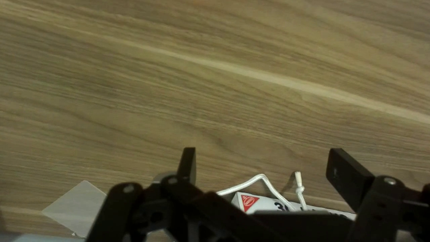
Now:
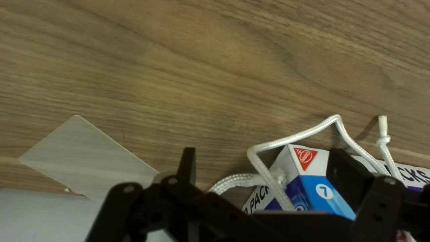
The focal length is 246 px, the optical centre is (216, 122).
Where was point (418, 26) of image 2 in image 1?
[297, 121]
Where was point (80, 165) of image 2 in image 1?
[84, 215]
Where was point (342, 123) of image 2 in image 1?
[267, 180]
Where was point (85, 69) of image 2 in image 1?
[92, 152]
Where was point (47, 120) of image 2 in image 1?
[65, 184]
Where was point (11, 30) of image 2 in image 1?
[50, 134]
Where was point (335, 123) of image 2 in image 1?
[261, 179]
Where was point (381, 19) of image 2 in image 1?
[272, 119]
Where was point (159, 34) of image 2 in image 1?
[137, 132]
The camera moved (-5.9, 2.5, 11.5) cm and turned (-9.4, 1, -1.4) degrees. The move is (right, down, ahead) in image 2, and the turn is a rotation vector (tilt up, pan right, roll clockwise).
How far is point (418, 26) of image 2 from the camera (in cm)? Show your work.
Match in image 1: (297, 121)
Lens distortion: small
Corrected for the turn = (297, 121) rotated by (9.4, -1, 1.4) degrees = (294, 82)
Disparity in x = 294 − 418 = -124 px
Pixels from centre = 294 − 216 = 78 px
Depth = (focal length × move right − pixels from centre × move ahead) ÷ disparity = (246 × (-5.9) − 78 × 11.5) ÷ (-124) = (-1451.4 − 897) ÷ (-124) = -2348.4 ÷ (-124) = 18.9 cm
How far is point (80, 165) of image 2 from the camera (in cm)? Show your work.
Match in image 1: (84, 215)
Lens distortion: small
Corrected for the turn = (84, 215) rotated by (9.4, -1, 1.4) degrees = (83, 169)
Disparity in y = 169 − 165 = 4 px, too small to triangulate
Depth ≈ 25.6 cm
